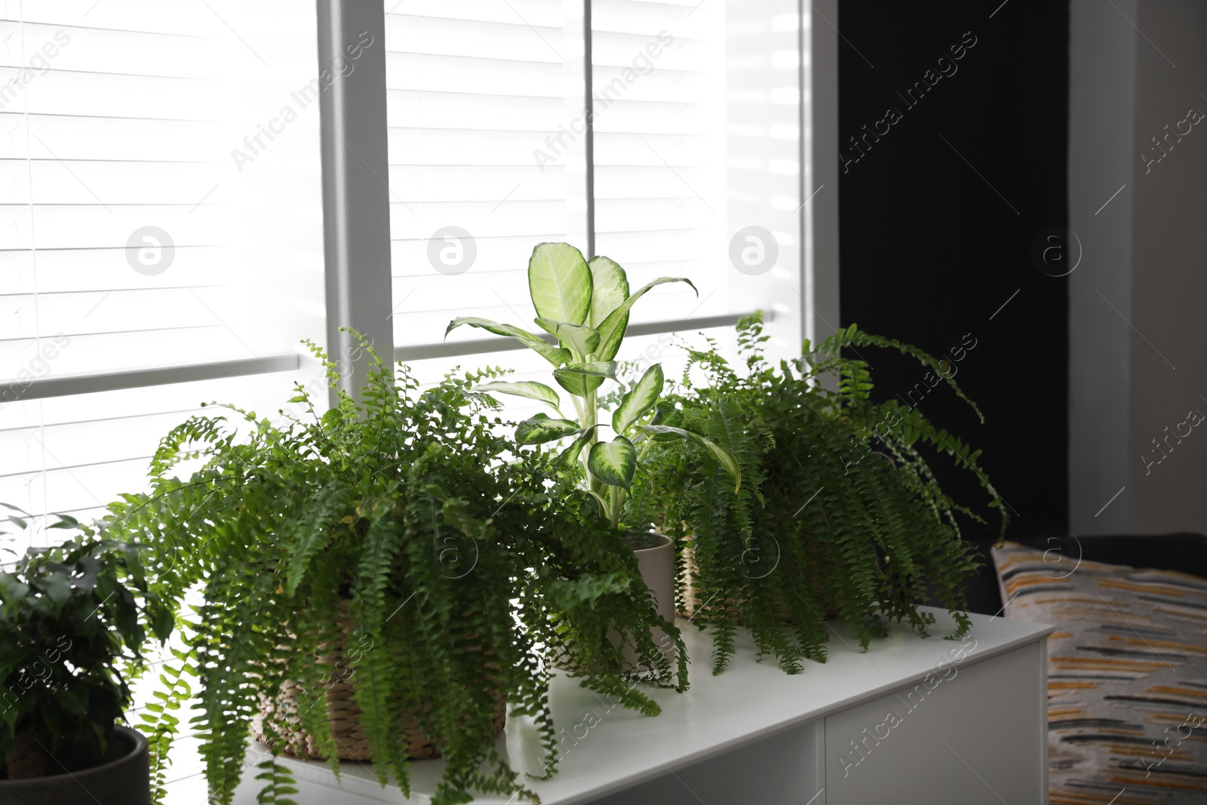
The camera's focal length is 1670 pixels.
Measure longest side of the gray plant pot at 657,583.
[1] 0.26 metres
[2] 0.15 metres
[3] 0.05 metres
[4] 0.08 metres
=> 2
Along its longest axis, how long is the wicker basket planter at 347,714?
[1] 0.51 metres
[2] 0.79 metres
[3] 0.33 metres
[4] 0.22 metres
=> 4
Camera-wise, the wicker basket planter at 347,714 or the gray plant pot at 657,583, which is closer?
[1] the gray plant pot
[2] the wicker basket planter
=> 2
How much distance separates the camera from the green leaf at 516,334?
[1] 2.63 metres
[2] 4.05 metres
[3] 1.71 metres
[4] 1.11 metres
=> 3
